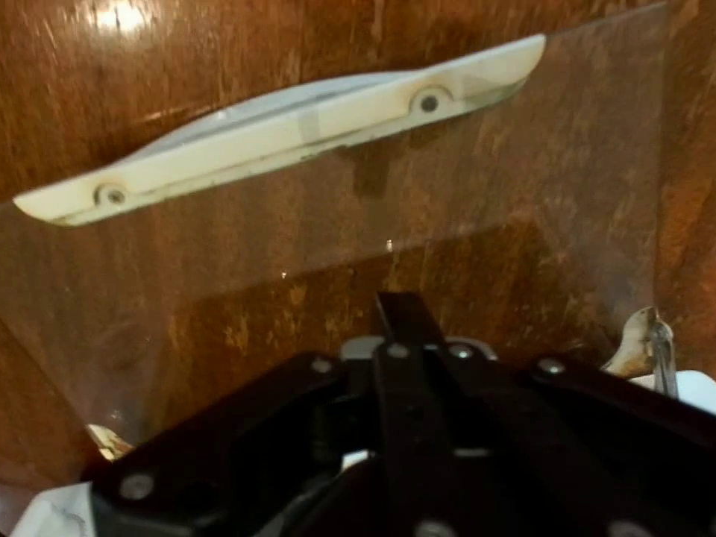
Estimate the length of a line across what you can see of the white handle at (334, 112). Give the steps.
Physical size ≈ 19.3 cm
Edge pixels: (17, 206), (544, 51)
Size in the image = √((544 − 17)² + (206 − 51)²) = 549 px
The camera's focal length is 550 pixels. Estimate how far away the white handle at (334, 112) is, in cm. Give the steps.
Depth = focal length × physical size / size in the image = 550 × 19.3 / 549 = 19.3 cm
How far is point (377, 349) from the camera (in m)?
0.129
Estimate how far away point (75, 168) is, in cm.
23.9
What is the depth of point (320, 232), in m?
0.249
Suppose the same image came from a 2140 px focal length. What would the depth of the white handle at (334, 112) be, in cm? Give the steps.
Depth = focal length × physical size / size in the image = 2140 × 19.3 / 549 = 75.2 cm
